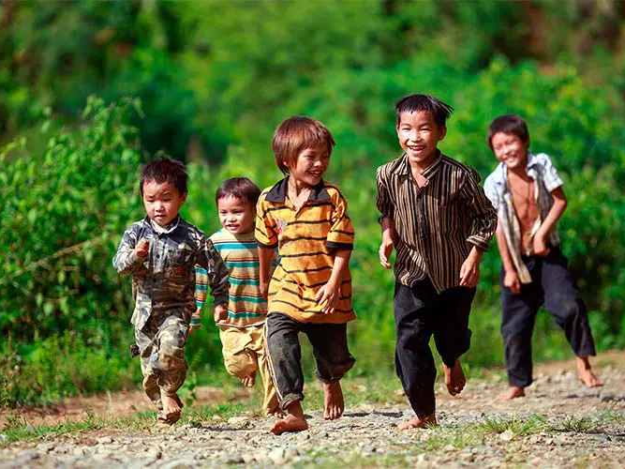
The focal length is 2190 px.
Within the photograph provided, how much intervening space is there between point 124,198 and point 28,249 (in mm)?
854

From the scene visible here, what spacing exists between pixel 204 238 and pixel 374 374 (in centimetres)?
608

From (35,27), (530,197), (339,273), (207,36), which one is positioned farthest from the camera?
(207,36)

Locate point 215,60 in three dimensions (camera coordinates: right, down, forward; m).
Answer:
(-2.40, -4.32, 54.33)

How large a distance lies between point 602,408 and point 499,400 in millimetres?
986

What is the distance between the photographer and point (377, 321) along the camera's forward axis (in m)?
20.6

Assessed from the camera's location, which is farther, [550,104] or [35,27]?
[35,27]

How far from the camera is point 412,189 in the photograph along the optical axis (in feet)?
38.7

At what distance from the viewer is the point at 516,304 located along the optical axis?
52.9 ft

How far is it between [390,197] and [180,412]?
6.05 ft

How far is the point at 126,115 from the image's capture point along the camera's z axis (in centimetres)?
1810

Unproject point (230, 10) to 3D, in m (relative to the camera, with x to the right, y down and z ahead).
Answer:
(-2.08, -5.63, 55.09)

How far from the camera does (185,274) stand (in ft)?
40.9

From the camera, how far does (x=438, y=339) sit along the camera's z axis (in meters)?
12.3

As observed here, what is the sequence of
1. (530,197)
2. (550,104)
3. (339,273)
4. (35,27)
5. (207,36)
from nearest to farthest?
(339,273)
(530,197)
(550,104)
(35,27)
(207,36)

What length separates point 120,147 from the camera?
18.0 meters

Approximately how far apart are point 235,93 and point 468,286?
39945mm

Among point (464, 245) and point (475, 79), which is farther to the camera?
point (475, 79)

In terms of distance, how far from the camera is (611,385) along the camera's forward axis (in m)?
17.6

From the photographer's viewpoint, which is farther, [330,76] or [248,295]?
[330,76]

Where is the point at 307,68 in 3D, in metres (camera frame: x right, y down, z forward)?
(-0.11, -3.93, 51.59)

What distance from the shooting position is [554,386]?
58.2 ft

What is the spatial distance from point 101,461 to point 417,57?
40.0 m
